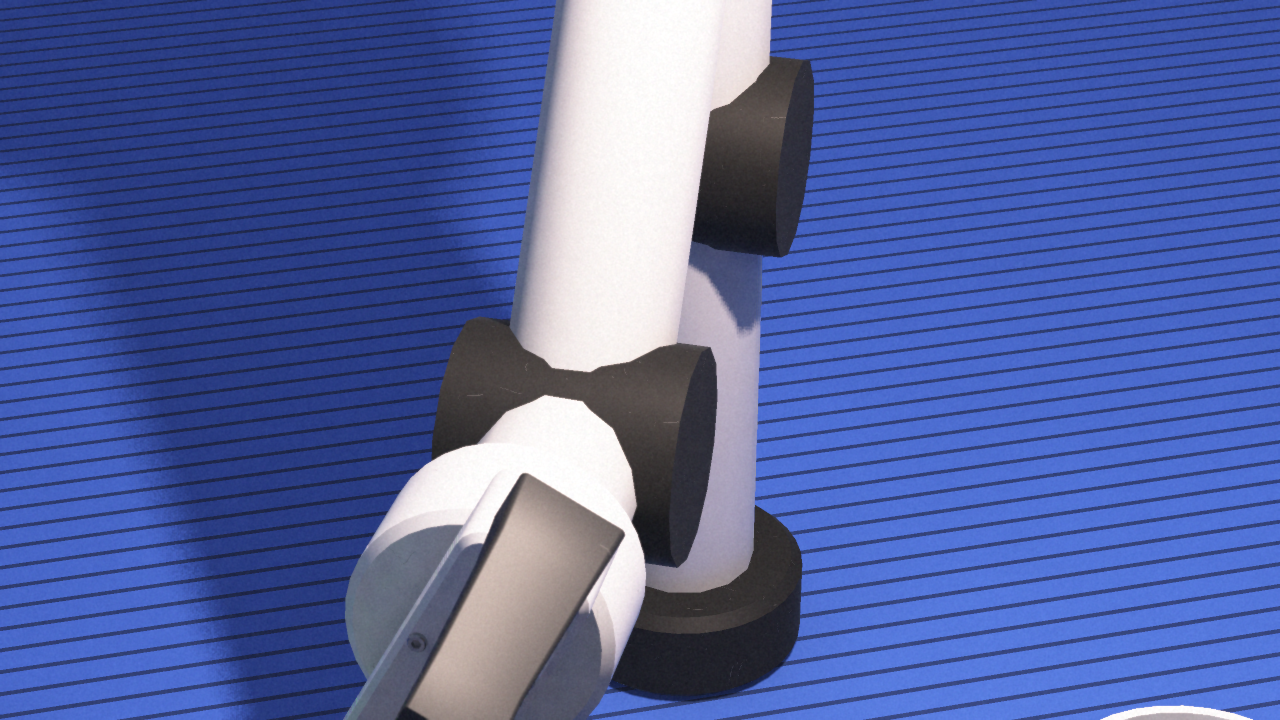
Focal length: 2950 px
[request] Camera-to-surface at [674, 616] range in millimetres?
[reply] approximately 1016mm
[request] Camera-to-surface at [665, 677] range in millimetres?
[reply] approximately 1026mm
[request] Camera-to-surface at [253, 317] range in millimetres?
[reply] approximately 1243mm
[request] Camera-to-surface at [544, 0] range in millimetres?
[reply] approximately 1497mm
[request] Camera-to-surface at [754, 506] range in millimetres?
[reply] approximately 1037mm
